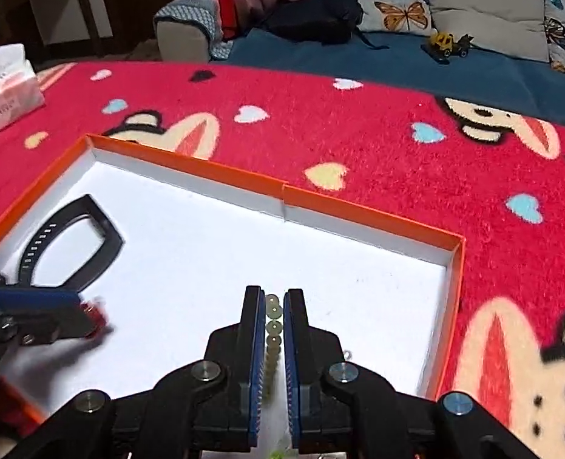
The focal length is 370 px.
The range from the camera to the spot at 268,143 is 30.8 centimetres.
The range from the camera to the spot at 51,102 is 40.6 centimetres.
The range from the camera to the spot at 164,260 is 23.3 centimetres.
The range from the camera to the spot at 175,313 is 20.9 centimetres.
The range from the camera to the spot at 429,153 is 28.9 centimetres.
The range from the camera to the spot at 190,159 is 25.3 centimetres.
